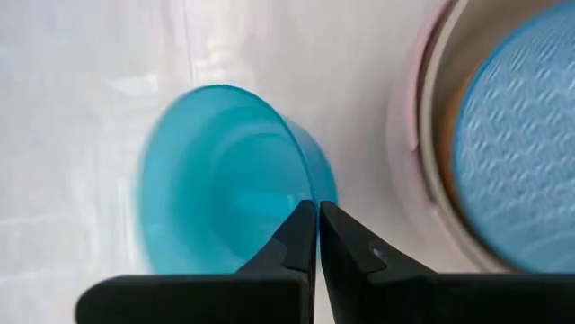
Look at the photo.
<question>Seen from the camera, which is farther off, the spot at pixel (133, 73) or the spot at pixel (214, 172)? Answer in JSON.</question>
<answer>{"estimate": "spot at pixel (133, 73)"}</answer>
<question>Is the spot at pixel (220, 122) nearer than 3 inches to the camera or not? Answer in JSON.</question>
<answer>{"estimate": false}</answer>
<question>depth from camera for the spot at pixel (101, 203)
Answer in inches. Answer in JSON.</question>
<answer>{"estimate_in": 6.5}</answer>
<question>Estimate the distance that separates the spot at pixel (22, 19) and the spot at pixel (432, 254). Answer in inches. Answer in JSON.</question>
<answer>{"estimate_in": 11.2}</answer>
